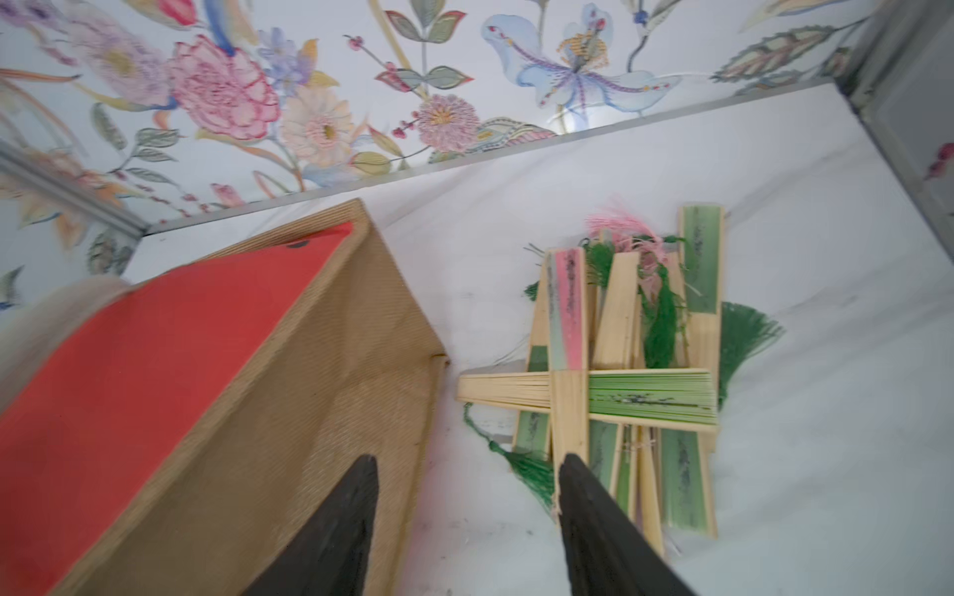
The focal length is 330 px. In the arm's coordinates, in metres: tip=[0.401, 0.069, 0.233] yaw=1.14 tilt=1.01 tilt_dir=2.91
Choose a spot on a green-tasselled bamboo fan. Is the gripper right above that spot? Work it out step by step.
Green-tasselled bamboo fan: at (750, 332)
Spot straight below the gripper: (544, 485)
Offset right in the picture ≈ 0.180 m
Offset up in the picture ≈ 0.107 m
Picture right, in the arm's axes = (cos(yaw), sin(yaw)) = (cos(1.14), sin(1.14)) = (0.418, 0.909)
Picture up, in the arm's axes = (-sin(yaw), cos(yaw)) = (-0.909, 0.418)
Move = offset right * picture right + offset up * picture up = 0.180 * (0.418, 0.909) + 0.107 * (-0.909, 0.418) = (-0.022, 0.208) m
Target = tip + move = (0.401, 0.069) + (-0.022, 0.208) = (0.379, 0.277) m
Length of the move = sqrt((-0.022)^2 + 0.208^2) = 0.209 m
Lined up (within 0.02 m)? 0.209 >= 0.02, so no
